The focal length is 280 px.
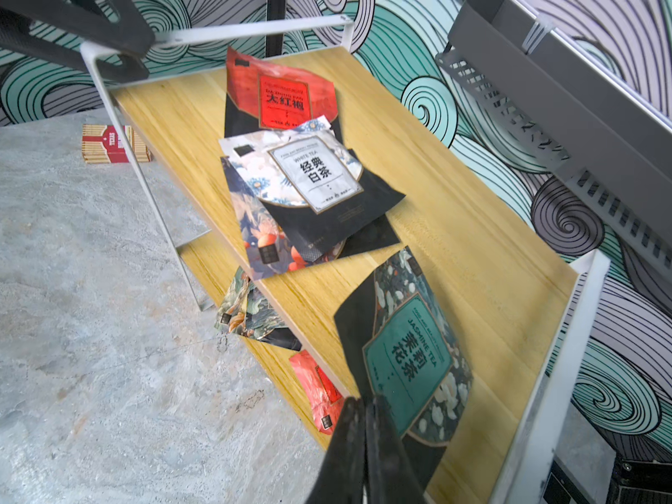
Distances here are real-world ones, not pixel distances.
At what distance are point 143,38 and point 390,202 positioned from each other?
0.162 metres

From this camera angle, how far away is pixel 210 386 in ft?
1.349

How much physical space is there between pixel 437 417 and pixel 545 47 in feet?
1.429

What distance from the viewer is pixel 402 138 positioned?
228mm

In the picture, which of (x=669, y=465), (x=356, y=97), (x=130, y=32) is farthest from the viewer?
(x=669, y=465)

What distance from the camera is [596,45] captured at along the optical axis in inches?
12.60

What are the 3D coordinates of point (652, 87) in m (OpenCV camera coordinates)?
(0.377, -0.183, 0.302)

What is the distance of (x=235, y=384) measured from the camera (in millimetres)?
419

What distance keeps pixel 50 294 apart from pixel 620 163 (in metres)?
0.684

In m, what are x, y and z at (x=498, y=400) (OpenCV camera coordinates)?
(0.089, 0.076, 0.148)

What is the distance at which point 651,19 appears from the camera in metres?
0.281

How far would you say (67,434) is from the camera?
1.178ft

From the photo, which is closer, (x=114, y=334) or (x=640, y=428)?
(x=114, y=334)

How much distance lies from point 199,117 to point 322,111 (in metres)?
0.084

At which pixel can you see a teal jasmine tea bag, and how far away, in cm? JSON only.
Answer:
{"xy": [407, 358], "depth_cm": 11.8}

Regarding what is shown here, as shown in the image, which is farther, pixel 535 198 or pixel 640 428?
pixel 640 428

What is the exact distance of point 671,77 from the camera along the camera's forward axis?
0.945 ft

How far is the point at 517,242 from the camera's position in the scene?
0.208 m
